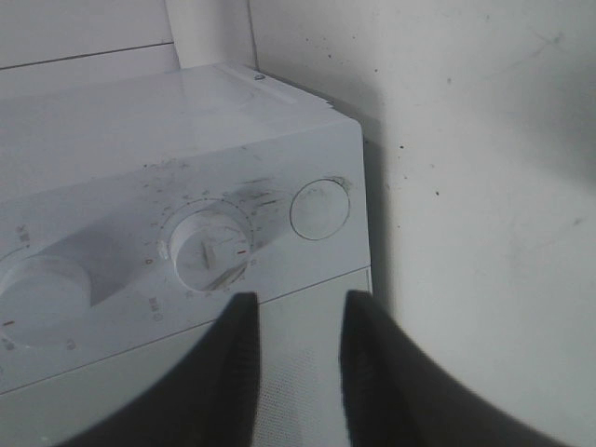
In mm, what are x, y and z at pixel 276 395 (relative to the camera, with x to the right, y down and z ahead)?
(-14, 117, 289)

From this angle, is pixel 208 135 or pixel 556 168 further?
pixel 208 135

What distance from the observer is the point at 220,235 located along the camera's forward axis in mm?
216

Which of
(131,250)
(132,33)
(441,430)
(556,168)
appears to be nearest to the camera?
(441,430)

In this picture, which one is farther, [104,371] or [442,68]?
[104,371]

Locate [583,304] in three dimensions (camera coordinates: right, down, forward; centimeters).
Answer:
(9.6, 3.3, 15.8)

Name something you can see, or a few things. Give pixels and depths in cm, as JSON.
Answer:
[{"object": "microwave", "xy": [140, 121], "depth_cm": 29.3}]

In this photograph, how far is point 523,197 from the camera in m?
0.17

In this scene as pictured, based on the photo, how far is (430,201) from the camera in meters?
0.23

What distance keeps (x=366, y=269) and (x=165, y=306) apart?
0.12 metres

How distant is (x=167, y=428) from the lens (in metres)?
0.06

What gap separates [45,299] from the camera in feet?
0.65

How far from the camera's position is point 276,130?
0.780 ft

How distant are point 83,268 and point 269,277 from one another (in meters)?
0.09

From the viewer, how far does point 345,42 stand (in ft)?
0.90

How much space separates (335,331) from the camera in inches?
11.37

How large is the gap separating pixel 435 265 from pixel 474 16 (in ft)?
0.40

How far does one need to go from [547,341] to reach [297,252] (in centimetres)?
12.5
